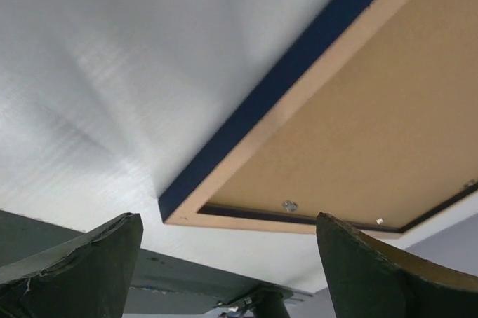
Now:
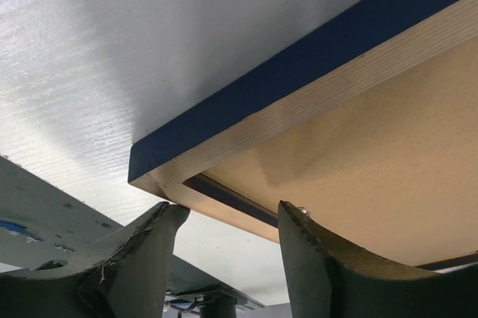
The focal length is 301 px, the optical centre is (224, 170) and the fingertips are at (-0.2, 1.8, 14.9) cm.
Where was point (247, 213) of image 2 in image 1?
[249, 218]
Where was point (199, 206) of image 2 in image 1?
[210, 221]
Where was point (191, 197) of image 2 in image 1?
[205, 220]
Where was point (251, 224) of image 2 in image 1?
[255, 224]
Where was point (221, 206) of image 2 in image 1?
[228, 219]
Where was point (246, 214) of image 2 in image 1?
[249, 219]
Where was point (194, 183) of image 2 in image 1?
[206, 210]
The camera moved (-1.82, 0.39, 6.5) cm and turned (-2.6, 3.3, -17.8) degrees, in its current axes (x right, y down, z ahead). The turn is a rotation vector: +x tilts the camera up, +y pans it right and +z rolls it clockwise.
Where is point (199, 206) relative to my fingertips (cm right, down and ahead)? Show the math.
In image 1: (210, 221)
Lens distortion: small
With the camera's turn undone = (210, 221) rotated by (2.6, -3.3, 17.8) degrees = (180, 198)
Disparity in x = 180 - 199 = -19 px
Pixels from centre = 180 - 224 = -44 px
Depth = (focal length · move right - pixels from centre · move ahead) / disparity = (301 · (-1.82) - (-44) · 6.5) / (-19) = (-547.82 - (-286)) / (-19) = -261.82 / (-19) = 13.8 cm
Right of the camera = (x - centre x) · depth / focal length = (199 - 224) · 13.8 / 301 = -1.1 cm
Down from the camera = (y - centre y) · depth / focal length = (206 - 170) · 13.8 / 301 = 1.7 cm
Offset = (right, down, depth) - fingertips = (-1.1, 1.7, 13.8) - (-0.2, 1.8, 14.9) = (-0.9, -0.1, -1.1) cm
If I closed now, would that point be between the fingertips? yes
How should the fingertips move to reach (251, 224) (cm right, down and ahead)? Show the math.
In image 1: (255, 224)
Lens distortion: small
With the camera's turn undone = (255, 224) rotated by (2.6, -3.3, 17.8) degrees = (222, 214)
Disparity in x = 222 - 251 = -29 px
Pixels from centre = 222 - 224 = -2 px
Depth = (focal length · move right - pixels from centre · move ahead) / disparity = (301 · (-1.82) - (-2) · 6.5) / (-29) = (-547.82 - (-13)) / (-29) = -534.82 / (-29) = 18.4 cm
Right of the camera = (x - centre x) · depth / focal length = (251 - 224) · 18.4 / 301 = 1.7 cm
Down from the camera = (y - centre y) · depth / focal length = (224 - 170) · 18.4 / 301 = 3.3 cm
Offset = (right, down, depth) - fingertips = (1.7, 3.3, 18.4) - (-0.2, 1.8, 14.9) = (1.9, 1.5, 3.5) cm
If I closed now, would that point be between the fingertips? no
